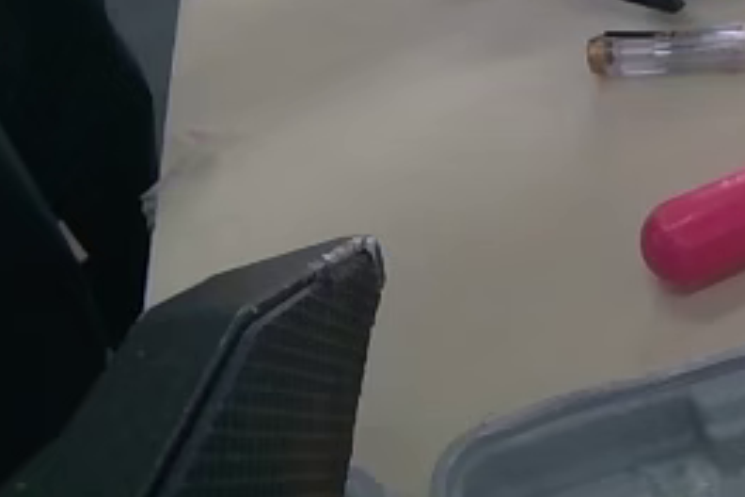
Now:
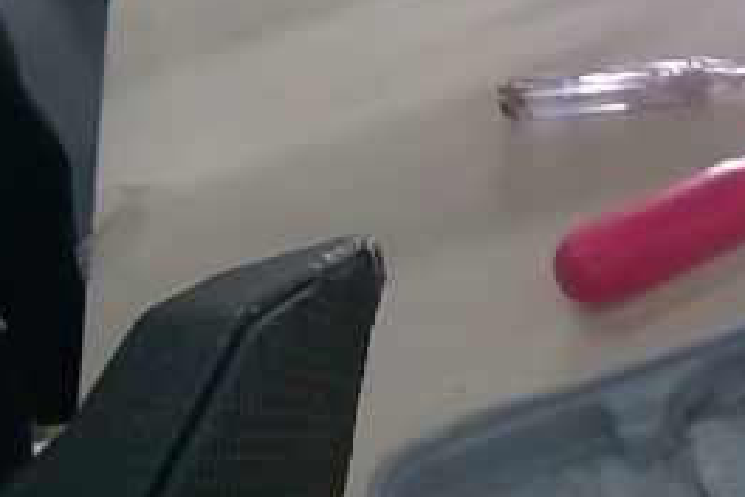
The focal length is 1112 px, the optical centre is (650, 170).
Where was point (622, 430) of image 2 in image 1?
[710, 428]
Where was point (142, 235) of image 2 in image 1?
[212, 182]
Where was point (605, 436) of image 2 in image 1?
[691, 432]
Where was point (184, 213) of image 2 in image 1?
[254, 162]
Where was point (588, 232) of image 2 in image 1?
[679, 206]
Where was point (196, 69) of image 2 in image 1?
[272, 10]
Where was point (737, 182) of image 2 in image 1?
out of view
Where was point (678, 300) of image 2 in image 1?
out of view
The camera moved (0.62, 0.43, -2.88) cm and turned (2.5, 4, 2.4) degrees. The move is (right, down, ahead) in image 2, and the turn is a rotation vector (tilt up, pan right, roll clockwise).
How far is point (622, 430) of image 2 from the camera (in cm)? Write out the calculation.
In image 1: (710, 428)
Lens distortion: small
Corrected for the turn = (710, 428) rotated by (-2.5, -4, -2.4) degrees = (644, 478)
Disparity in y = 478 - 430 = 48 px
Pixels from centre = 478 - 170 = 308 px
Depth = (focal length * move down - pixels from centre * move ahead) / disparity = (1112 * 0.43 - 308 * (-2.88)) / 48 = (478.16 - (-887.04)) / 48 = 1365.2 / 48 = 28.4 cm
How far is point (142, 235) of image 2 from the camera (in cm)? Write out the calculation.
In image 1: (212, 182)
Lens distortion: small
Corrected for the turn = (212, 182) rotated by (-2.5, -4, -2.4) degrees = (121, 252)
Disparity in x = 121 - 142 = -21 px
Pixels from centre = 121 - 650 = -529 px
Depth = (focal length * move right - pixels from centre * move ahead) / disparity = (1112 * 0.62 - (-529) * (-2.88)) / (-21) = (689.44 - 1523.52) / (-21) = -834.08 / (-21) = 39.7 cm
